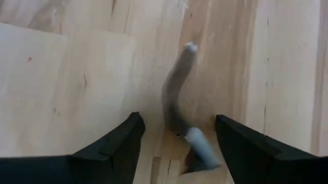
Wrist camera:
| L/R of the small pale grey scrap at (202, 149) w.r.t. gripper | right |
